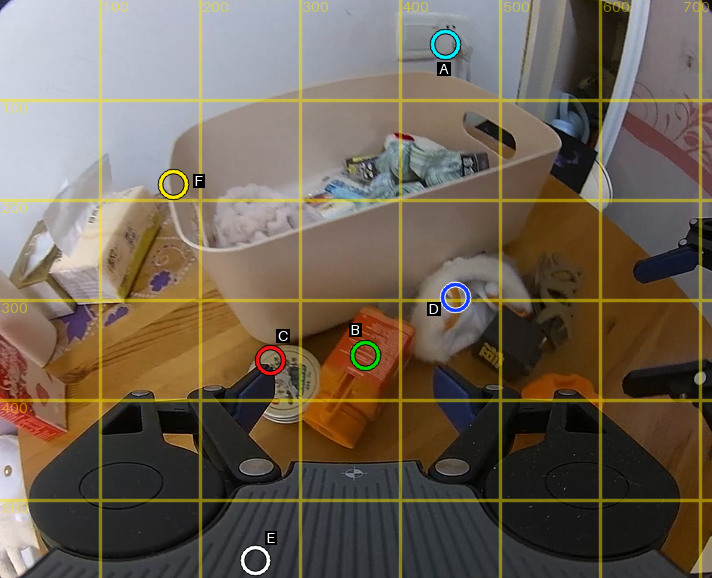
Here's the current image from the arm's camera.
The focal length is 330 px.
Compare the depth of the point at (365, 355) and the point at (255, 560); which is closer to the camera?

The point at (255, 560).

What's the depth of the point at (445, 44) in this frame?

460 mm.

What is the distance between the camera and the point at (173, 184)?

200 mm.

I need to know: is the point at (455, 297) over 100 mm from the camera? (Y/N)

Y.

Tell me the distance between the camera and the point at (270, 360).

221 mm.

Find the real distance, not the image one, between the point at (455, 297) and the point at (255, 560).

190 mm.

